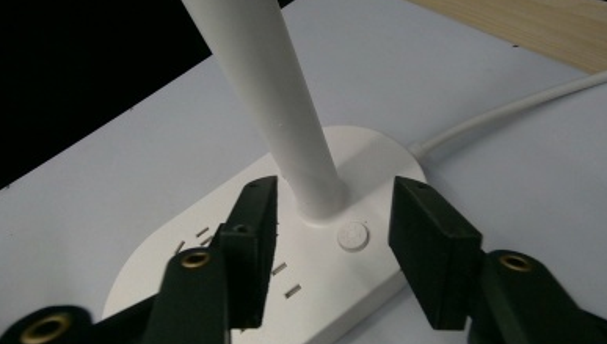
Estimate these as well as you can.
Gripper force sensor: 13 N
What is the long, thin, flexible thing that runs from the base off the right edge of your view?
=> A power cord
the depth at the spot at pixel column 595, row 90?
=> Close to 204 mm.
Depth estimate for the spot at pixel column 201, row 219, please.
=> It's roughly 189 mm from the lens.
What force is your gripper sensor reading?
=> 13 N
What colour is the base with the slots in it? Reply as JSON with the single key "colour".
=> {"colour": "white"}
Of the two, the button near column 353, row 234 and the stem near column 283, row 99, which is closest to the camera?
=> Should be the stem.
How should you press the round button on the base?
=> Press it straight down gently with one fingertip, without knocking the upright pole.
